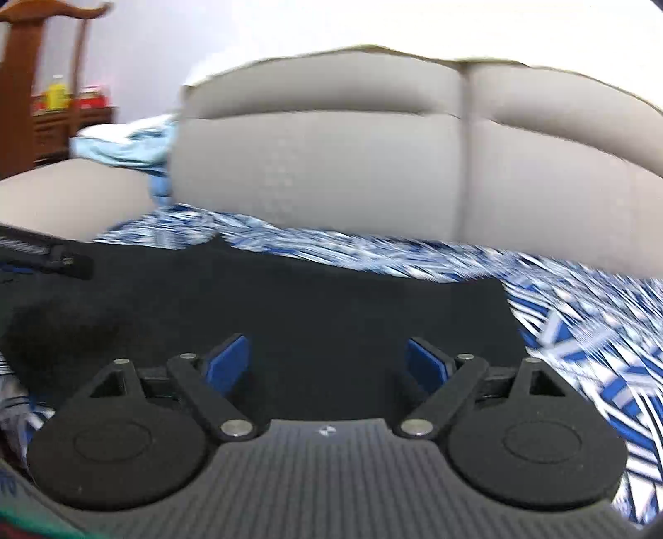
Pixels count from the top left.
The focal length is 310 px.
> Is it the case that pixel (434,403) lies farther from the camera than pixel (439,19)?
no
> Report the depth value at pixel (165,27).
90.8cm
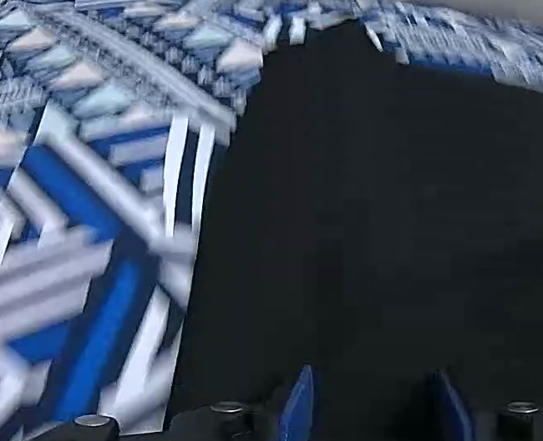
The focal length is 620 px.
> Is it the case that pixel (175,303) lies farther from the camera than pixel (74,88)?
no
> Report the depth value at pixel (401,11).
46.0cm
